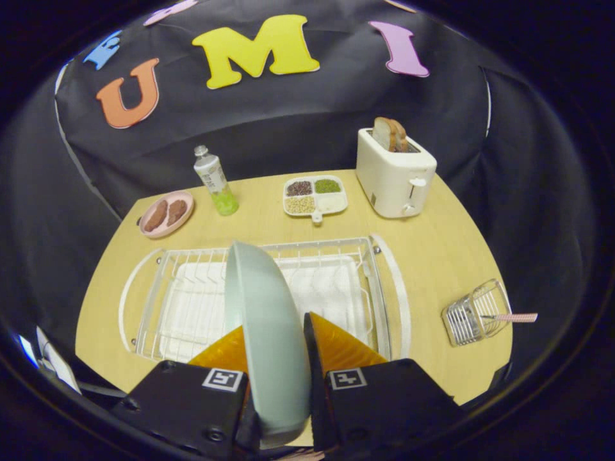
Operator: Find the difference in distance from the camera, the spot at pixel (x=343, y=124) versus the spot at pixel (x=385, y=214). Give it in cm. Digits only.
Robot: 11.0
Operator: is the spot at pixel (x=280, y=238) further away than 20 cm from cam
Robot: yes
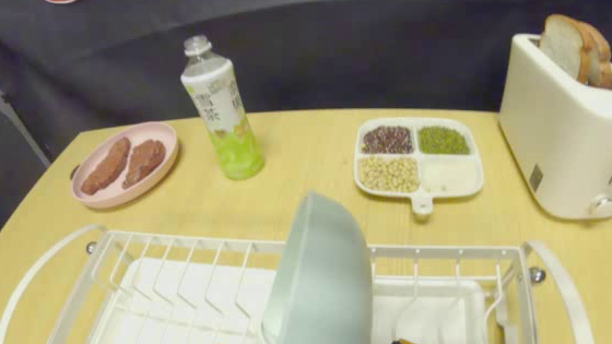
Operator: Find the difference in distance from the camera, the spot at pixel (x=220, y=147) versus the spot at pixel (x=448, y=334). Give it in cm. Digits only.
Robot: 20.0
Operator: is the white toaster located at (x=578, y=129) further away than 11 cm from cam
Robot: yes
